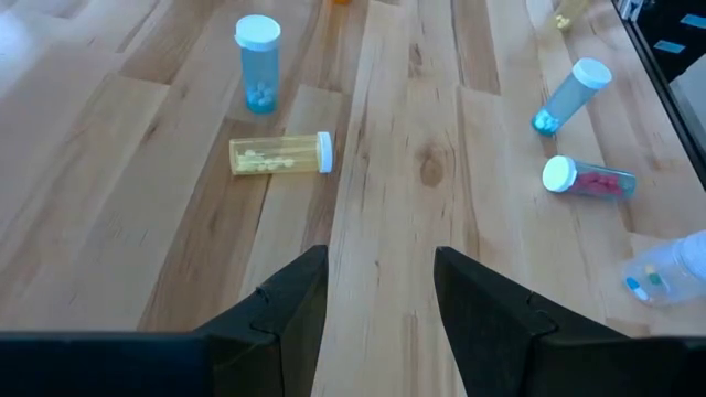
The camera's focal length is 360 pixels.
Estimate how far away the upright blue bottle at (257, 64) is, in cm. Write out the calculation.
True size ≈ 2.5 cm
Endpoints: (241, 64), (279, 64)
Size in pixels = 279 - 241 = 38 px
Distance from the camera = focal length × true size / size in pixels = 360 × 2.5 / 38 = 23.7 cm
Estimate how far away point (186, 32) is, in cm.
29.3
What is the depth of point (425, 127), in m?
0.288
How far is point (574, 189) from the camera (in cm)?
26.6
